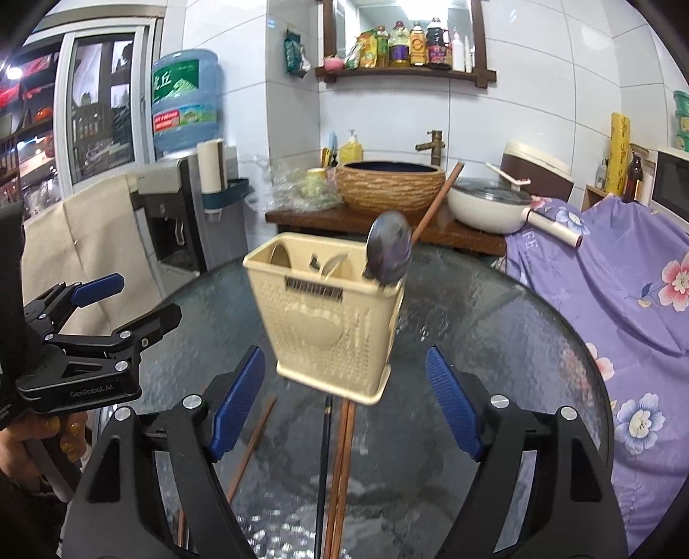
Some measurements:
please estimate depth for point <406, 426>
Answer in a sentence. I'd say 9.7 inches.
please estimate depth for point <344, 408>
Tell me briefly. Somewhere near 10.4 inches.
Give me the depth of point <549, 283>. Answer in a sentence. It's about 21.9 inches away.
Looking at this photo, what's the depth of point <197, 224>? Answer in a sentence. That's 31.4 inches.
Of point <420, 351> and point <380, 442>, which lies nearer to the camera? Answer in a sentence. That would be point <380, 442>.
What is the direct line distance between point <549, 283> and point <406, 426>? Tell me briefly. Close to 23.4 inches.
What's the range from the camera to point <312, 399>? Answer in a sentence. Point <312, 399> sits about 11.0 inches away.
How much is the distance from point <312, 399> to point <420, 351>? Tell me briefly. ~6.2 inches
